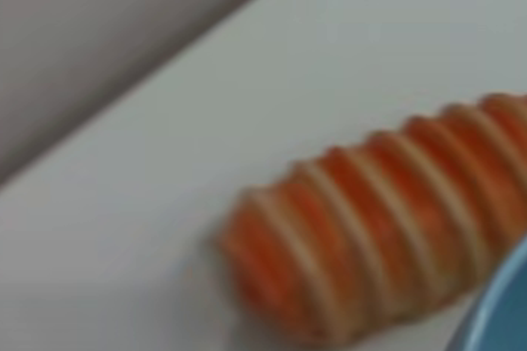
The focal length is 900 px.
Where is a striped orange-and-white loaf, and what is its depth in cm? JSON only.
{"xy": [388, 227], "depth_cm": 29.9}
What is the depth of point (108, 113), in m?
0.372
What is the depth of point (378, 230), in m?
0.298
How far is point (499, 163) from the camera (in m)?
0.313
